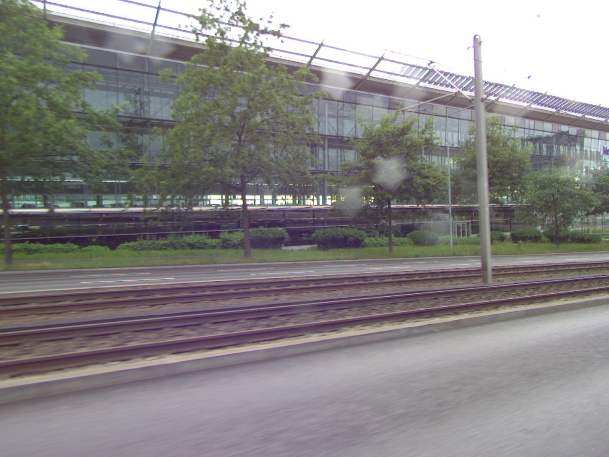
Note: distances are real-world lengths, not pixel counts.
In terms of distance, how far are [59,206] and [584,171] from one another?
49211 mm

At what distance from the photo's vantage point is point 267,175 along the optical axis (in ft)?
69.4

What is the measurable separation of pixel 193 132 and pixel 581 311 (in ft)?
56.4

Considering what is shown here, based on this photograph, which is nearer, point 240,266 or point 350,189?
point 240,266

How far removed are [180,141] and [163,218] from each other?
17.4 feet

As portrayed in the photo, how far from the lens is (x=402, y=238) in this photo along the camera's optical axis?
41415 mm

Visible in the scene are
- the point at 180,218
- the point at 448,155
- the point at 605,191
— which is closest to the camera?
the point at 180,218

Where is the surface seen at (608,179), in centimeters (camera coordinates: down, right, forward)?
(-534, 3426, 4940)

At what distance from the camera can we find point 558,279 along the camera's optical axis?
13630mm

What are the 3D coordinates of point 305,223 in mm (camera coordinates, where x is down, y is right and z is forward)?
(-490, 119, 43566)

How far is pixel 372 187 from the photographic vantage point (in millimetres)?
29393

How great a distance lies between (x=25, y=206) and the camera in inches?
1082

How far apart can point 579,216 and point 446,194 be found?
69.2 feet

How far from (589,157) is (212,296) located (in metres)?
56.2

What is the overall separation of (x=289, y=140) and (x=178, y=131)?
5932 millimetres

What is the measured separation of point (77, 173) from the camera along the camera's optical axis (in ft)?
62.5

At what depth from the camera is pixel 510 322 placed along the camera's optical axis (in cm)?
690

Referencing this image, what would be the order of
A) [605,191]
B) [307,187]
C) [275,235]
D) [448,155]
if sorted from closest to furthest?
[307,187] → [275,235] → [448,155] → [605,191]

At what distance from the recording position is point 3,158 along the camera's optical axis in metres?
17.7

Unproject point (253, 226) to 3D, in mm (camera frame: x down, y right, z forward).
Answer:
(-162, -4157, 33068)

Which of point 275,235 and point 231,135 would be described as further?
point 275,235

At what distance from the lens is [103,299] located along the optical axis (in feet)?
25.8

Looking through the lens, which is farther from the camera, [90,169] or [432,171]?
[432,171]
